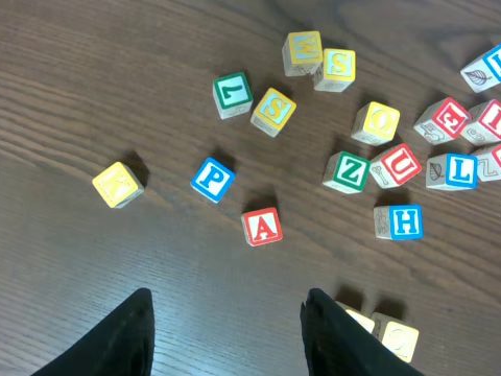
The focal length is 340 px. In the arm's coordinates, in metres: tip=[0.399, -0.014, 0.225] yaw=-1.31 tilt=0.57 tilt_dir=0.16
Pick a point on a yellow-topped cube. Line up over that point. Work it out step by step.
Yellow-topped cube: pixel (335, 72)
Going straight down, the gripper lands at: (208, 249)
Error right in the image ≈ 0.115 m
Error up in the image ≈ 0.166 m
Image right, in the arm's axes = (cos(yaw), sin(yaw)) = (cos(-1.31), sin(-1.31)) = (0.258, -0.966)
Image up, in the arm's axes = (-sin(yaw), cos(yaw)) = (0.966, 0.258)
Move = error right * image right + error up * image up = 0.115 * (0.258, -0.966) + 0.166 * (0.966, 0.258) = (0.190, -0.068) m
Goal = tip + move = (0.399, -0.014) + (0.190, -0.068) = (0.589, -0.082) m
Length of the move = sqrt(0.190^2 + (-0.068)^2) = 0.202 m
Already lined up (within 0.02 m)? 0.202 >= 0.02, so no
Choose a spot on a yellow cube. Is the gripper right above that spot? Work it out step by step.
Yellow cube: pixel (117, 186)
Going straight down, the gripper lands at: (208, 249)
Error right in the image ≈ -0.081 m
Error up in the image ≈ 0.056 m
Image right, in the arm's axes = (cos(yaw), sin(yaw)) = (cos(-1.31), sin(-1.31)) = (0.258, -0.966)
Image up, in the arm's axes = (-sin(yaw), cos(yaw)) = (0.966, 0.258)
Move = error right * image right + error up * image up = -0.081 * (0.258, -0.966) + 0.056 * (0.966, 0.258) = (0.033, 0.093) m
Goal = tip + move = (0.399, -0.014) + (0.033, 0.093) = (0.432, 0.079) m
Length of the move = sqrt(0.033^2 + 0.093^2) = 0.099 m
Lined up (within 0.02 m)? 0.099 >= 0.02, so no
